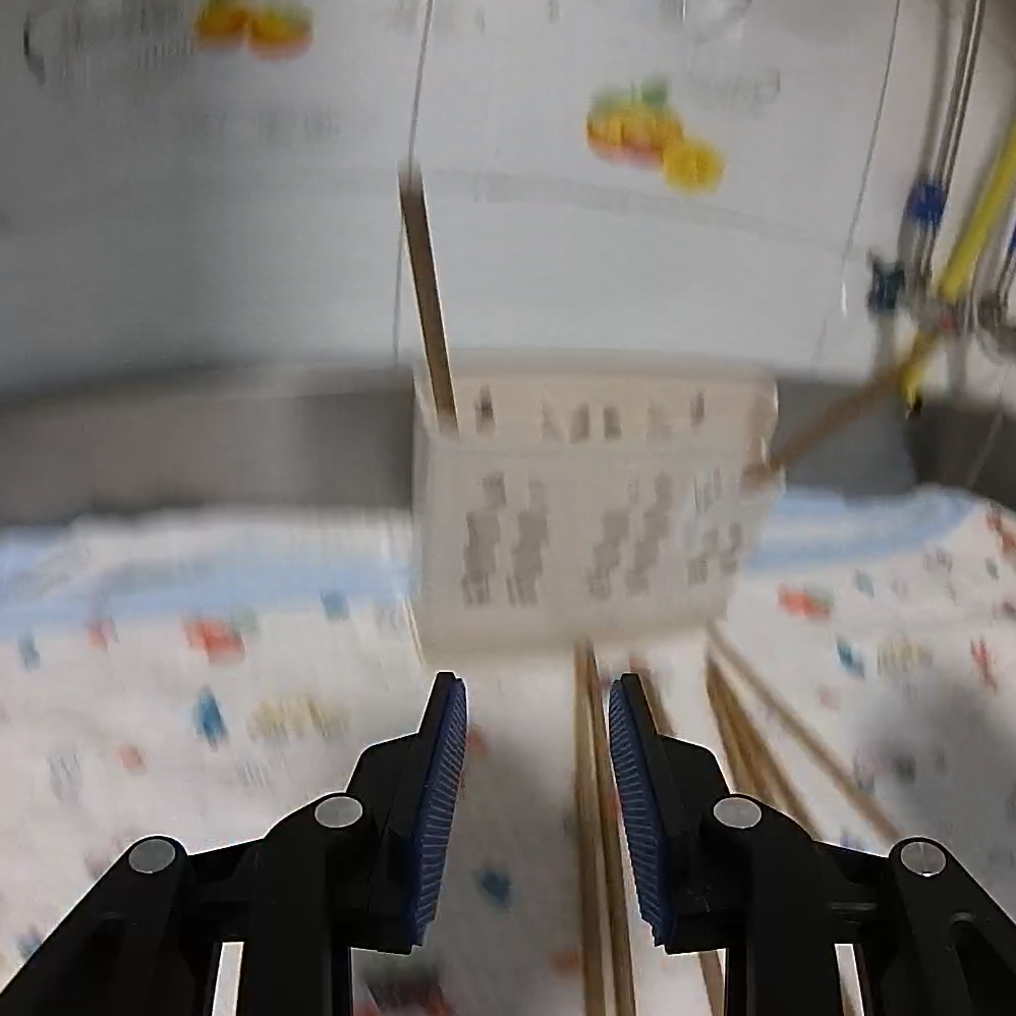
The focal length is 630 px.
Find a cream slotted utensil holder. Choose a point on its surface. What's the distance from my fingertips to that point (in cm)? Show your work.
Where the fingertips would meet: at (535, 697), depth ≈ 13.1 cm
Cream slotted utensil holder: at (585, 528), depth ≈ 28.7 cm
Ahead = object depth - fingertip depth = 28.7 - 13.1 = 15.6 cm
Right of the fingertips ≈ 2.3 cm
Down from the fingertips ≈ -3.7 cm
Distance = √(ahead² + right² + down²) = √(15.6² + 2.3² + (-3.7)²) = 16.2 cm
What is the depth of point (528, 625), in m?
0.321
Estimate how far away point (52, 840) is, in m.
0.194
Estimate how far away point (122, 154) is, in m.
0.236
